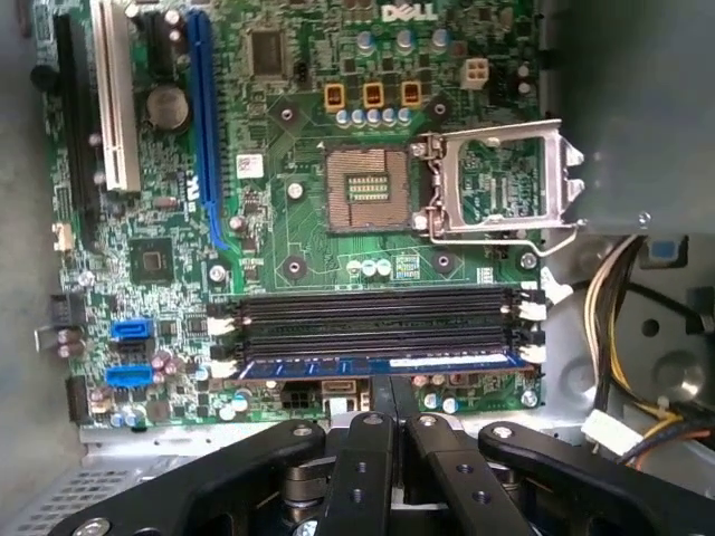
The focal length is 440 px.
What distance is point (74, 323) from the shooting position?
0.21m

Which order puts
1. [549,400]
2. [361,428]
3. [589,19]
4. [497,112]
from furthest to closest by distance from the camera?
[549,400] > [497,112] > [589,19] > [361,428]

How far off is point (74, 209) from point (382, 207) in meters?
0.15

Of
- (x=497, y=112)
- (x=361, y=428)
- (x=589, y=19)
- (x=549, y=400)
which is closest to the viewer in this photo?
(x=361, y=428)

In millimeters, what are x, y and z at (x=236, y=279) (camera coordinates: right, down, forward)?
(-61, 3, 222)

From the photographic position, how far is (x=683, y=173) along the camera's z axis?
13.6 centimetres

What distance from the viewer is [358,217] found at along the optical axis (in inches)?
8.57

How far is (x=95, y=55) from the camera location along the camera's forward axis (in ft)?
0.68

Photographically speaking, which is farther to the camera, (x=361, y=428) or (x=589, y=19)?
(x=589, y=19)

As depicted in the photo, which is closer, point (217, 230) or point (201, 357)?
point (217, 230)

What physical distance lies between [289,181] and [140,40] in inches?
3.81

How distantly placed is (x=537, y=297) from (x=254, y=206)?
0.14m

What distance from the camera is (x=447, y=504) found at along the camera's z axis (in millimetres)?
81

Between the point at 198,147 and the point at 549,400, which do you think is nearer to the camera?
the point at 198,147

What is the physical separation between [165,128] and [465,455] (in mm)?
197

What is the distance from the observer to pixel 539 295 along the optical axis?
0.20 meters

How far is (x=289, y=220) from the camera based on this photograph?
0.721 ft

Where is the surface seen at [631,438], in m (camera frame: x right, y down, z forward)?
(0.125, 0.076, 0.200)

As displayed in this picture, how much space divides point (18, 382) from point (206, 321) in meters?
0.09

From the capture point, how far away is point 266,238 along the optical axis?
0.724 ft

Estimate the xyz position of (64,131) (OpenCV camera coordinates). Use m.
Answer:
(-0.144, -0.070, 0.213)

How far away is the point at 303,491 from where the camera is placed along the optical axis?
106 millimetres

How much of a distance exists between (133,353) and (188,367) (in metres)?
0.03
